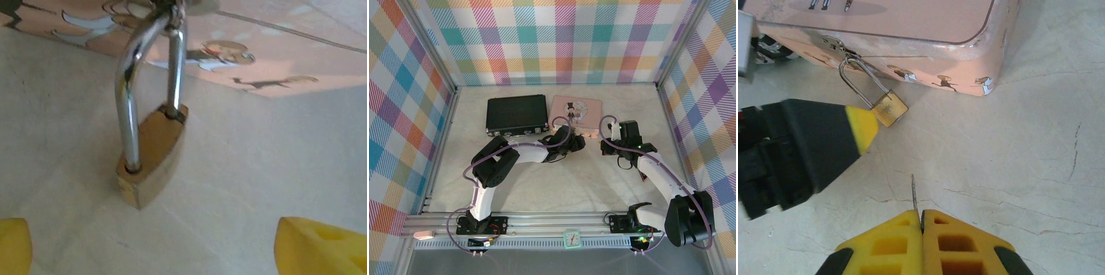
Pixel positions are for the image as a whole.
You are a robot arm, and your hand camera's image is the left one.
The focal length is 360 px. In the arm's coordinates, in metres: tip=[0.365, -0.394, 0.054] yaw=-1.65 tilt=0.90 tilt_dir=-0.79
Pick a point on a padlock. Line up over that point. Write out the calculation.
Padlock: pixel (153, 156)
Where the gripper would land: (95, 225)
Gap right in the image: about 0.004 m
Gap up in the image: about 0.021 m
Image right, in the arm's axes = (cos(yaw), sin(yaw)) = (cos(-1.65), sin(-1.65)) = (-0.079, -0.997)
Image up, in the arm's axes = (-sin(yaw), cos(yaw)) = (0.997, -0.079)
Move = gap right * image right + gap up * image up = 0.004 * (-0.079, -0.997) + 0.021 * (0.997, -0.079) = (0.021, -0.006) m
Goal = tip + move = (0.365, -0.394) + (0.021, -0.006) = (0.386, -0.400) m
Length of the move = sqrt(0.021^2 + (-0.006)^2) = 0.022 m
Lined up already (within 0.02 m)? 0.022 >= 0.02, so no
